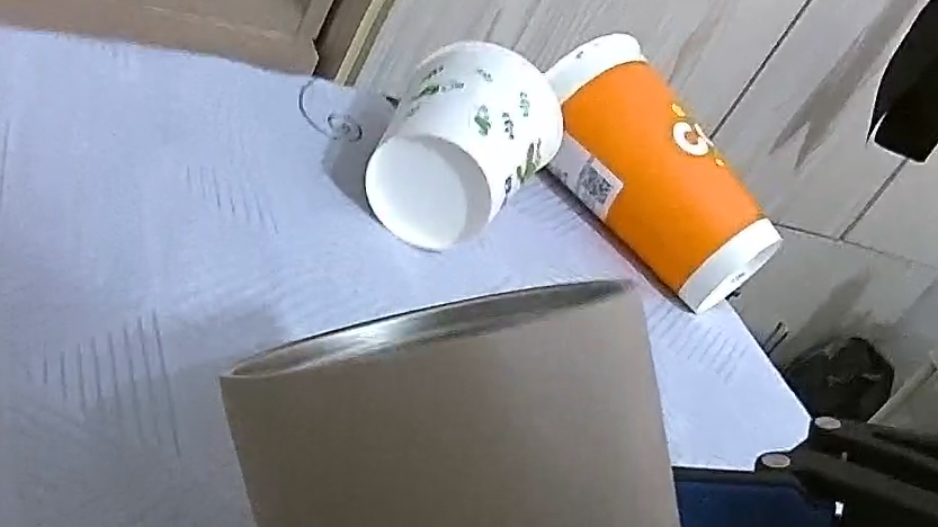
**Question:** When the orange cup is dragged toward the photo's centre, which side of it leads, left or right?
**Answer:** left

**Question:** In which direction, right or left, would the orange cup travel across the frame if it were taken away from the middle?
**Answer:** right

